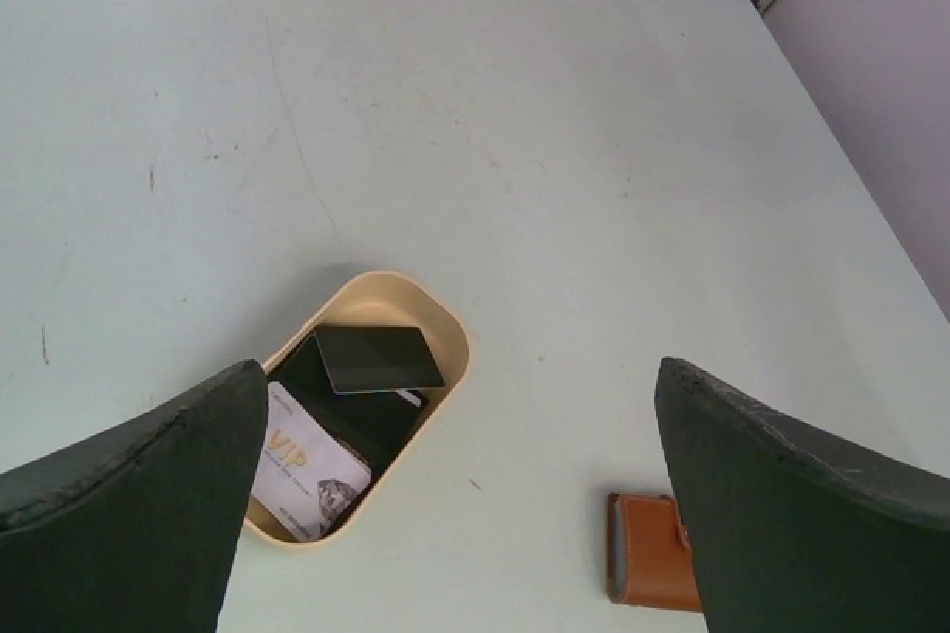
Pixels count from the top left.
Checking alignment with the card @ (311, 479): does the arm go left or right?
Answer: Pretty sure it's left.
Along the gripper's forward direction, how far do the fingertips have left to the card @ (311, 479)?
Answer: Looks like 3.3 inches.
